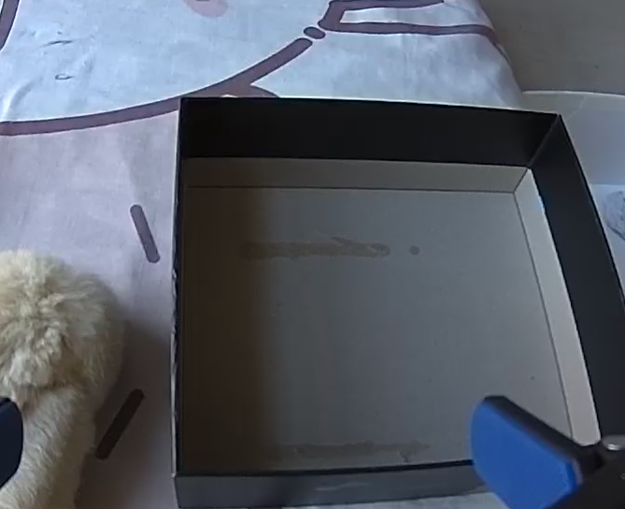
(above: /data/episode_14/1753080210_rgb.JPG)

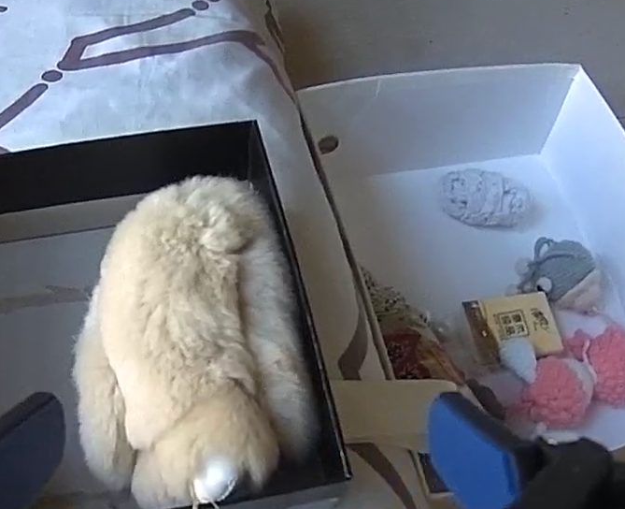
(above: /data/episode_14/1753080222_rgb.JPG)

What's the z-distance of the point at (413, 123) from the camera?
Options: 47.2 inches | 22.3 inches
22.3 inches
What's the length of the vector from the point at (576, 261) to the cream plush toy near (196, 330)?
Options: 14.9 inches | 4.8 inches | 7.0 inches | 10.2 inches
14.9 inches
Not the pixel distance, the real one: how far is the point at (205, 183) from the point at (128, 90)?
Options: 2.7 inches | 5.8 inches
5.8 inches
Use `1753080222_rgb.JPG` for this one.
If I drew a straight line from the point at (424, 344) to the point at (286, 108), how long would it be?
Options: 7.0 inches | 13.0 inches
7.0 inches
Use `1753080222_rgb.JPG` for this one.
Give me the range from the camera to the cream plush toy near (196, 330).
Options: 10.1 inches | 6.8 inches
10.1 inches
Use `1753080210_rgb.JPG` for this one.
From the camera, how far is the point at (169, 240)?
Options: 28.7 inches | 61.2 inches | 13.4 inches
13.4 inches
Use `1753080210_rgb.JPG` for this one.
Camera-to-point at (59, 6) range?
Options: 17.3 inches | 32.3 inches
17.3 inches
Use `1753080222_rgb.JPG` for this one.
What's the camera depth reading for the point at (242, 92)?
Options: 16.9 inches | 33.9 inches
16.9 inches
